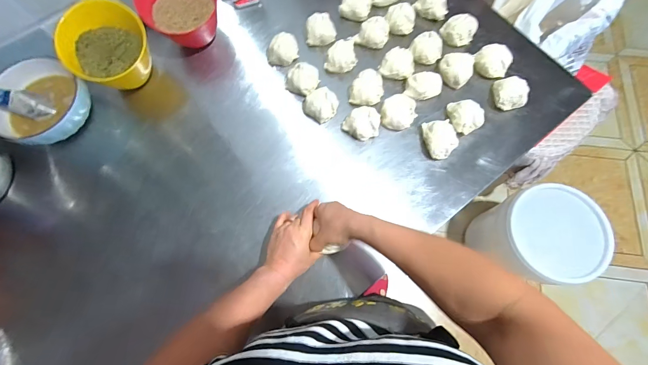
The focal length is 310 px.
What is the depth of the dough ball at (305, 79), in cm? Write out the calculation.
Edges: (302, 62), (302, 96)
True span ≈ 7.5 cm
Span in pixels = 96 − 62 = 34 px
Distance = focal length × true span ÷ span in pixels = 310 × 7.5 ÷ 34 = 68.4 cm
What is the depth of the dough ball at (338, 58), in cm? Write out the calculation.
Edges: (340, 39), (340, 73)
True span ≈ 7.7 cm
Span in pixels = 73 − 39 = 34 px
Distance = focal length × true span ÷ span in pixels = 310 × 7.7 ÷ 34 = 70.2 cm
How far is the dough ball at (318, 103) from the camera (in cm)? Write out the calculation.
Edges: (331, 91), (309, 117)
True span ≈ 7.3 cm
Span in pixels = √((331 − 309)² + (117 − 91)²) = 34 px
Distance = focal length × true span ÷ span in pixels = 310 × 7.3 ÷ 34 = 66.6 cm
